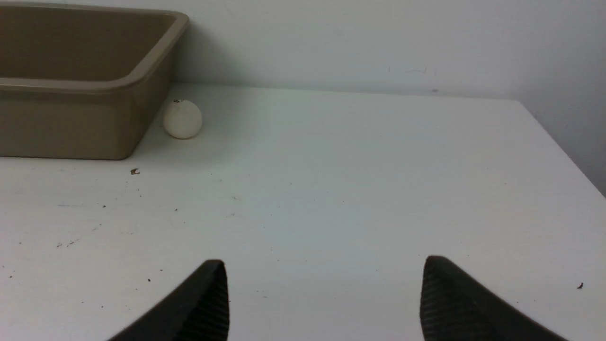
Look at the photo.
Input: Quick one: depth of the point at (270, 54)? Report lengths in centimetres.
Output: Around 57.1 centimetres.
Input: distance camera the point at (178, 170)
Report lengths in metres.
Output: Roughly 0.421 metres.
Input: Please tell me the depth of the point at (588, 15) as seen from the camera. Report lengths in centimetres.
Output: 54.2 centimetres from the camera.
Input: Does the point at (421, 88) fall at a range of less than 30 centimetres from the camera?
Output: no
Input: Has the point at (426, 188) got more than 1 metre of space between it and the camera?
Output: no
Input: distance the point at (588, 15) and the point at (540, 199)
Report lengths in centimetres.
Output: 29.3 centimetres or so.
